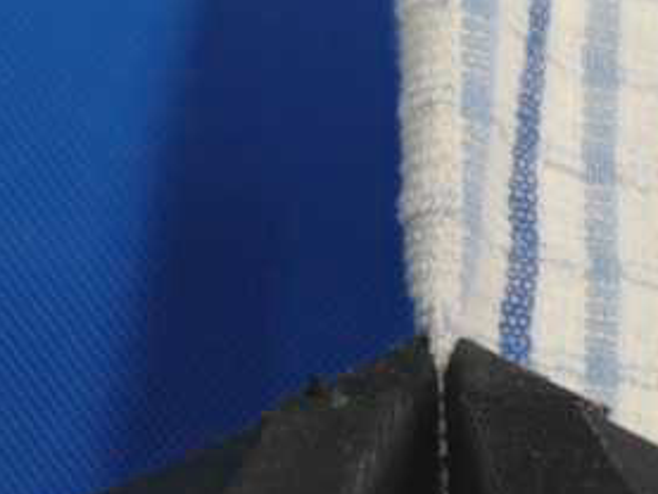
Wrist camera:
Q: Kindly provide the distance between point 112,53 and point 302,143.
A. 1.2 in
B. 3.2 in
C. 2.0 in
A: A
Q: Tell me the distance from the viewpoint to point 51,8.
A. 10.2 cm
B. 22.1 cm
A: B
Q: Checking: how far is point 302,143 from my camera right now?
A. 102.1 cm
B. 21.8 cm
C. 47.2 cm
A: B
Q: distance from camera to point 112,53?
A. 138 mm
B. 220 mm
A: B
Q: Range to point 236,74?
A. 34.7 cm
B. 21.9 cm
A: B
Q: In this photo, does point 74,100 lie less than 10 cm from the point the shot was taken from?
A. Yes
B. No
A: B
